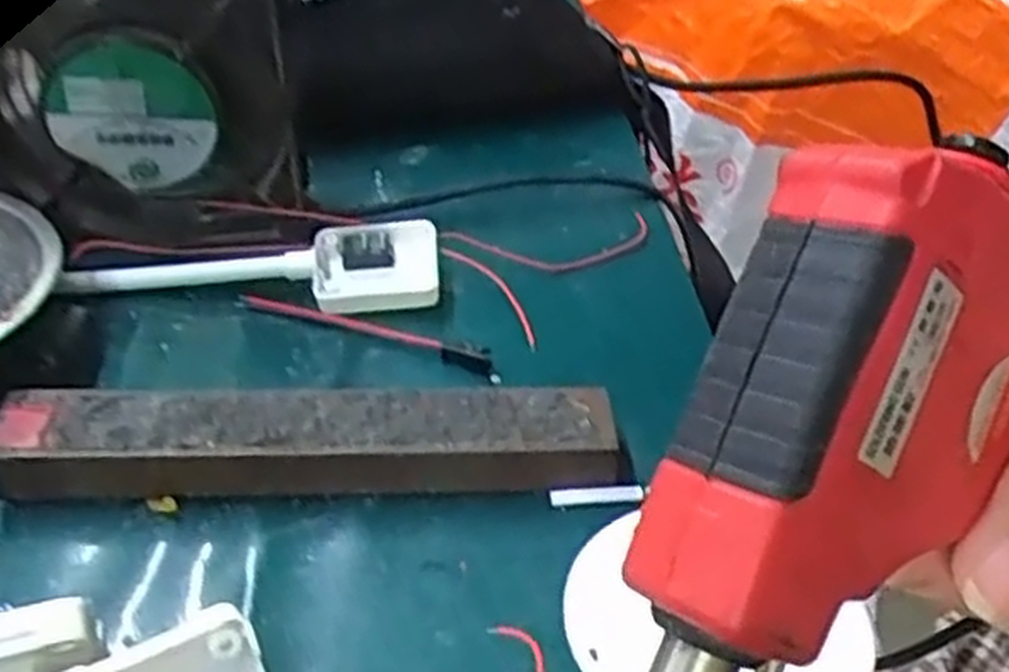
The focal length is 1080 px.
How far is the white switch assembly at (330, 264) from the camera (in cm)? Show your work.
Opposite edges: (54, 291), (439, 258)
Real span ≈ 14.8 cm
Span in the image = √((439 − 54)² + (291 − 258)²) = 386 px
Distance from the camera = focal length × real span / span in the image = 1080 × 14.8 / 386 = 41.4 cm
